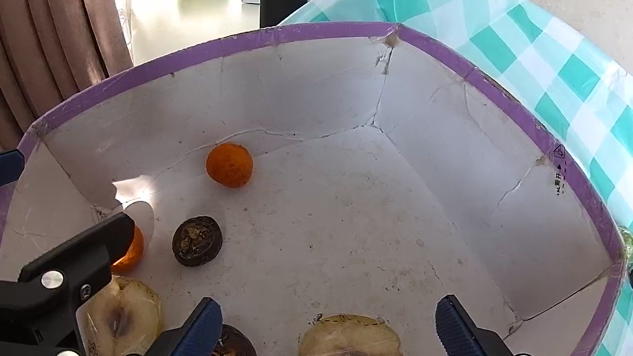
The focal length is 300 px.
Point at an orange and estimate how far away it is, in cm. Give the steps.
Position in the image: (229, 162)
Opposite edges: (220, 183), (240, 145)
Span in pixels = √((240 - 220)² + (183 - 145)²) = 43 px
Actual span ≈ 3.5 cm
Distance from the camera = focal length · actual span / span in pixels = 300 · 3.5 / 43 = 24.4 cm
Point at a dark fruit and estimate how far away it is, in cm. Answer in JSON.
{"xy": [199, 235], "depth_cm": 19.6}
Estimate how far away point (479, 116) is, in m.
0.192
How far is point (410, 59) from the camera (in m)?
0.219
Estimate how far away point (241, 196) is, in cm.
24.3
